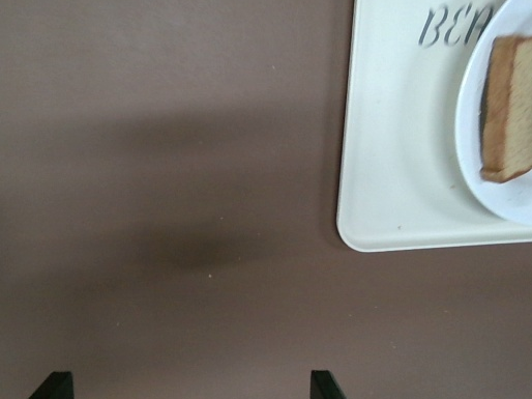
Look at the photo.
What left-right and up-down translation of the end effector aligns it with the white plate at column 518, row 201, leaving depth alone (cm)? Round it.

Right: 29 cm, then up: 7 cm

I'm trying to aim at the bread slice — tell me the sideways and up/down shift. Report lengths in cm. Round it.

Right: 25 cm, then up: 15 cm

